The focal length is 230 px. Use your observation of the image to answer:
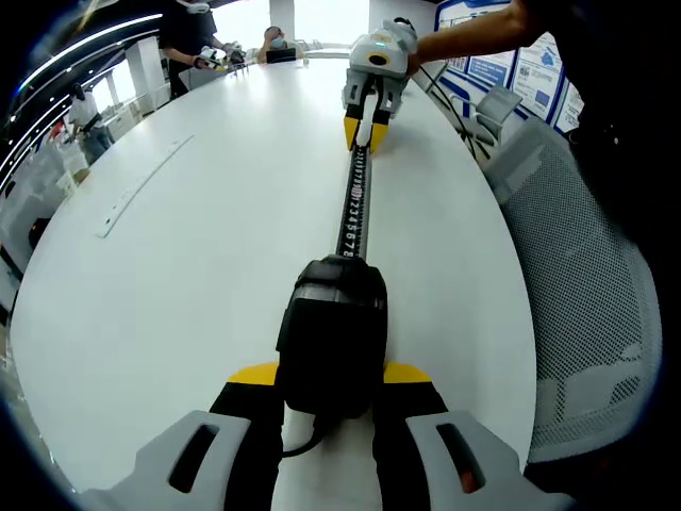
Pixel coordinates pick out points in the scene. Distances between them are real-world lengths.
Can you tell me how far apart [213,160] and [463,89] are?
11.289ft

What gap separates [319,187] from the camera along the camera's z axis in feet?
0.865

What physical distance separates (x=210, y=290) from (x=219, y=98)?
78.4 cm

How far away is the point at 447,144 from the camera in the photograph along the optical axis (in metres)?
0.366

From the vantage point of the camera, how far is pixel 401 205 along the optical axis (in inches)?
9.94

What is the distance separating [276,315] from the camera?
17.6 cm

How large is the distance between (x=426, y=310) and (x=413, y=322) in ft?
0.057

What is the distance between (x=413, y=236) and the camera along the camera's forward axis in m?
0.228

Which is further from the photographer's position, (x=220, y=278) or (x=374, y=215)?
(x=374, y=215)

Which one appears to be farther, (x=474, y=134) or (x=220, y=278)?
(x=474, y=134)

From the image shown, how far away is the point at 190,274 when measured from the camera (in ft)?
0.627

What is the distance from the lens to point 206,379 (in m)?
0.140

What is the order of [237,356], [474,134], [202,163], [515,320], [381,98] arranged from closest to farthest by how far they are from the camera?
[237,356] < [515,320] < [381,98] < [202,163] < [474,134]

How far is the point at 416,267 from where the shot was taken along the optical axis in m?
0.207

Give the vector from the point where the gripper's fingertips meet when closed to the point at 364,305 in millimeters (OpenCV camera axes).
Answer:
(8, -40, -27)

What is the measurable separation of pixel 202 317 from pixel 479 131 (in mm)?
2065

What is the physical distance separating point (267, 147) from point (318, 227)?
200 millimetres

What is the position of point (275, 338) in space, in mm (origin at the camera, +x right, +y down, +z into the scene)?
(-48, 62, 165)

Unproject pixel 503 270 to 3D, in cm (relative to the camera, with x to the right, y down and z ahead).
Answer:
(19.7, 1.3, 20.9)

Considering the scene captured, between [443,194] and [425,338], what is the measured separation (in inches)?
7.78

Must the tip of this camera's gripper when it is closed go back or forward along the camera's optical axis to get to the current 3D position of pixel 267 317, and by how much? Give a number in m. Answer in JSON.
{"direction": "forward", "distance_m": 0.059}

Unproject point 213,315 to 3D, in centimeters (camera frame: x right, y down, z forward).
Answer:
(-10.7, 4.9, 17.1)

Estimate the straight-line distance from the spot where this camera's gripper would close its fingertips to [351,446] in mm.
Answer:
74

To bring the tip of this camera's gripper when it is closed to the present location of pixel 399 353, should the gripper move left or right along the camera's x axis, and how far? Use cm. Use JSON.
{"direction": "right", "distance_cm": 4.7}

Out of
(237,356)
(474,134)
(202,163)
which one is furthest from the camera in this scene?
(474,134)

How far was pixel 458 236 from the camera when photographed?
0.761 ft

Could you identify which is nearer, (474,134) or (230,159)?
(230,159)
